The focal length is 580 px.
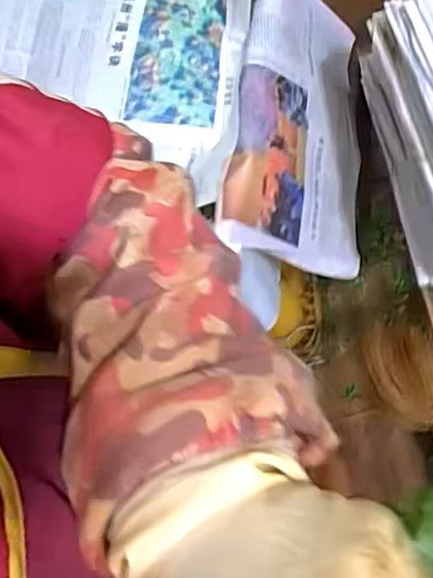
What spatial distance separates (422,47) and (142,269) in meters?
0.373

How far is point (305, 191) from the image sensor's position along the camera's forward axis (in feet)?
2.259

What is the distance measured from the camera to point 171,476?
21.9cm

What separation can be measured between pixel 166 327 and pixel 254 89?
1.500 ft

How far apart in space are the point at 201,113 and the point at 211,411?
49.4cm

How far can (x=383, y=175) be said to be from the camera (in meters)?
1.095

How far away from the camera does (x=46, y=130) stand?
30.2 centimetres

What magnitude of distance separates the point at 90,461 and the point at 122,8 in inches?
23.65

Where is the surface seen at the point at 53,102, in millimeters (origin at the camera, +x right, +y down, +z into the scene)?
(-83, -101, 318)

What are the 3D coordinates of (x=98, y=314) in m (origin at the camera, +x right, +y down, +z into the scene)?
(-0.049, 0.008, 0.278)

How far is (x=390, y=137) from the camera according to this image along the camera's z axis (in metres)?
0.618

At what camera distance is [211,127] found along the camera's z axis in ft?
2.107

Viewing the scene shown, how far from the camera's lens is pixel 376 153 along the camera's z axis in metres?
1.058

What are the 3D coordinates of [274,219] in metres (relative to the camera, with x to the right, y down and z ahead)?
(0.066, -0.080, 0.630)

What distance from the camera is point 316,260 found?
704mm

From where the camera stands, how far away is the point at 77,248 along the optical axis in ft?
1.010
